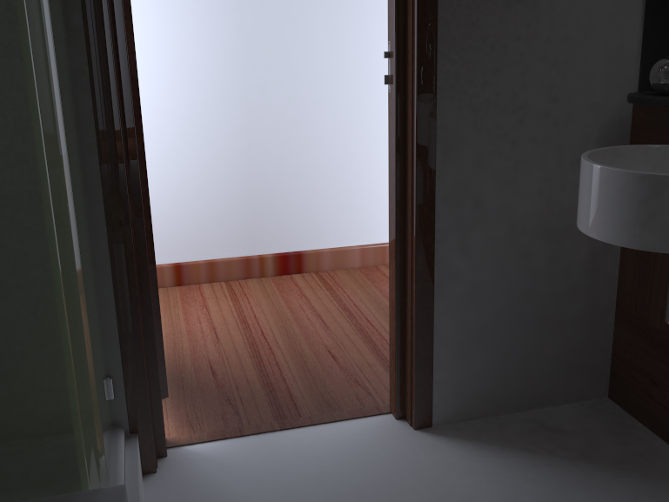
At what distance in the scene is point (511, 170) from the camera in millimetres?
2154

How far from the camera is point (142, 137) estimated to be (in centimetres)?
205

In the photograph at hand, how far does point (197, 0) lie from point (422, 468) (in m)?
2.22

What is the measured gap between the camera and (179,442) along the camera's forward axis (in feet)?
7.46

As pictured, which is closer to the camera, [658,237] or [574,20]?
[658,237]

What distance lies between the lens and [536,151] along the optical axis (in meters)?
2.16

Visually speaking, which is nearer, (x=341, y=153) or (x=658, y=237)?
(x=658, y=237)

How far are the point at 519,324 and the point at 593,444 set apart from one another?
0.40 metres

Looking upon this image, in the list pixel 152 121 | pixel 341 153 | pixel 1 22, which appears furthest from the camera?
pixel 341 153

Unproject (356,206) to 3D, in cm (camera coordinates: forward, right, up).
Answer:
(376, 11, 22)

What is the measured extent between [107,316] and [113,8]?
756 mm

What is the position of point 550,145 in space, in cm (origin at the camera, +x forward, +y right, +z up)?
(216, 61, 30)

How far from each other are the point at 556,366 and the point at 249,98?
1866 millimetres

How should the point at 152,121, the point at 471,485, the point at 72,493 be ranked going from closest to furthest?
the point at 72,493
the point at 471,485
the point at 152,121

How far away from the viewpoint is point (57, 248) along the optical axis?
1.17 m

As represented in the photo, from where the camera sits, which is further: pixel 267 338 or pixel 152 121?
pixel 152 121

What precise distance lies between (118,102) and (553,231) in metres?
1.26

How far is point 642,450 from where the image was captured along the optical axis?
2159 millimetres

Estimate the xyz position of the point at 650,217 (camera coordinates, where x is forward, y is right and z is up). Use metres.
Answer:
(1.59, 0.66, 0.07)

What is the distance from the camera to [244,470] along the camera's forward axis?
6.99 ft

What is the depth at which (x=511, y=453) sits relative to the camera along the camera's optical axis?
2165 mm

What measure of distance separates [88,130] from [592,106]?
1.35 metres

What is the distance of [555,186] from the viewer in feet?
7.23
